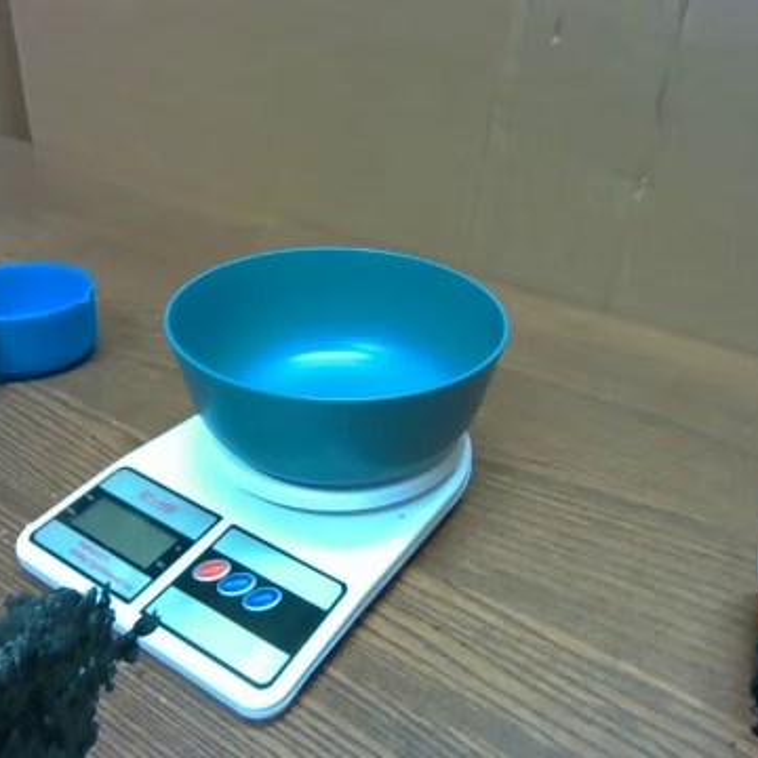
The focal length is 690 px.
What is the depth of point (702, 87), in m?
0.533
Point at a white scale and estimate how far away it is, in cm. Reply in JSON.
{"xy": [257, 559], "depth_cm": 30.5}
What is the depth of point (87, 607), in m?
0.088
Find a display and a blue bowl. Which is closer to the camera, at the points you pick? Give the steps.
Display: at (108, 523), depth ≈ 31.6 cm
Blue bowl: at (337, 340), depth ≈ 42.0 cm
Compare the depths: 31.6 < 42.0
Answer: display
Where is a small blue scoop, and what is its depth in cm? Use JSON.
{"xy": [43, 318], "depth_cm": 42.3}
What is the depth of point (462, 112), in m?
0.630
